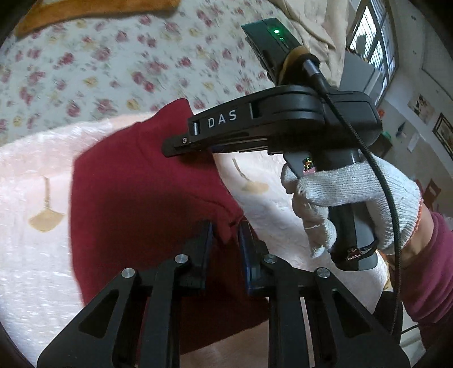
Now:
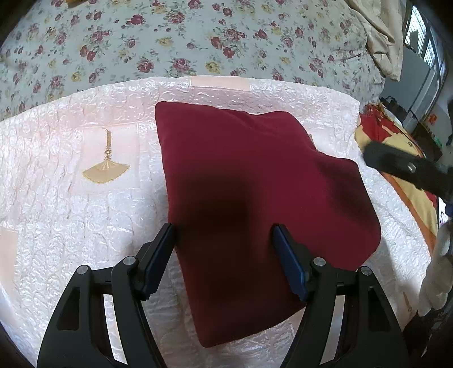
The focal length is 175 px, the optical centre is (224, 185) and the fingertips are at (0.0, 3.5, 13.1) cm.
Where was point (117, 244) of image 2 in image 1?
[62, 287]
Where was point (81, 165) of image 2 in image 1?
[28, 214]
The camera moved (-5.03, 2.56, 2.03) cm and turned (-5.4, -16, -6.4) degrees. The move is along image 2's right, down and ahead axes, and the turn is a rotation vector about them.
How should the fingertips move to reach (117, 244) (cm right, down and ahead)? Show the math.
Same point in image 1: (62, 287)
Lens distortion: too large to triangulate
Estimated depth: about 13.6 cm
Right of the camera: about -10.1 cm
Down from the camera: about 5.6 cm
From the fingertips = (right, down, depth) - fingertips = (-10.1, 5.6, 13.6) - (0.0, 3.5, 13.1) = (-10.1, 2.1, 0.5) cm
Would the fingertips close on that exact spot? no
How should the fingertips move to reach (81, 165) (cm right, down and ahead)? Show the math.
Same point in image 1: (28, 214)
Lens distortion: too large to triangulate
Estimated depth: about 19.1 cm
Right of the camera: about -20.8 cm
Down from the camera: about -2.9 cm
From the fingertips = (right, down, depth) - fingertips = (-20.8, -2.9, 19.1) - (0.0, 3.5, 13.1) = (-20.8, -6.4, 6.0) cm
Would the fingertips close on that exact spot? no
